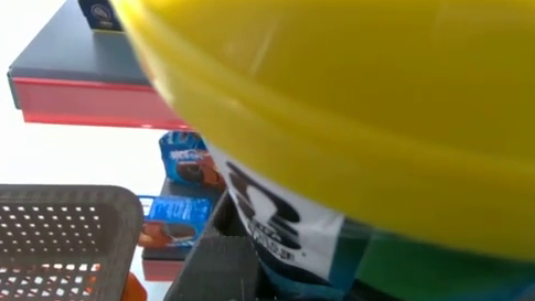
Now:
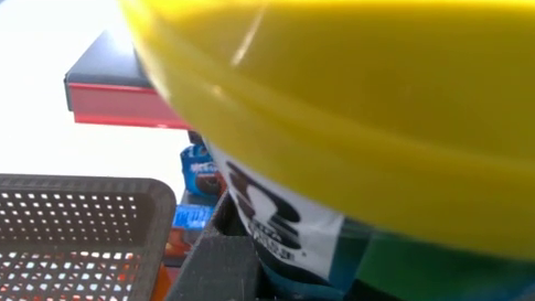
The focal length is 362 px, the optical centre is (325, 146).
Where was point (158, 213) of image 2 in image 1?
[123, 224]
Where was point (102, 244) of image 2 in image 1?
[64, 255]
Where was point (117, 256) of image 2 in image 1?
[82, 267]
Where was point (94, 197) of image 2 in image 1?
[50, 209]
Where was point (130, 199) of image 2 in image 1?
[92, 209]
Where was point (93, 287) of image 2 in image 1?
[56, 300]
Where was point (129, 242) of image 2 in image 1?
[95, 252]
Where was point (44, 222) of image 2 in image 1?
out of view
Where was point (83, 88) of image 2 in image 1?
[32, 84]
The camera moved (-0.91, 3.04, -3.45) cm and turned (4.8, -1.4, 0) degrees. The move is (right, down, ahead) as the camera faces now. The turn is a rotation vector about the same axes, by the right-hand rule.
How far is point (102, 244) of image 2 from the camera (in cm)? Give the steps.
In image 1: (64, 255)
Lens distortion: small
Corrected for the turn = (64, 255) rotated by (-4.8, 1.4, 0) degrees = (70, 287)
Parallax in y = 287 − 244 = 43 px
Pixels from centre = 287 − 146 = 141 px
Depth = (focal length × move down − pixels from centre × move ahead) ÷ parallax = (362 × 3.04 − 141 × (-3.45)) ÷ 43 = (1100.48 − (-486.45)) ÷ 43 = 1586.93 ÷ 43 = 36.9 cm
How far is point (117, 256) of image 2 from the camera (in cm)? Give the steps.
In image 1: (82, 267)
Lens distortion: small
Corrected for the turn = (82, 267) rotated by (-4.8, 1.4, 0) degrees = (87, 299)
Parallax in y = 299 − 256 = 43 px
Pixels from centre = 299 − 146 = 153 px
Depth = (focal length × move down − pixels from centre × move ahead) ÷ parallax = (362 × 3.04 − 153 × (-3.45)) ÷ 43 = (1100.48 − (-527.85)) ÷ 43 = 1628.33 ÷ 43 = 37.9 cm
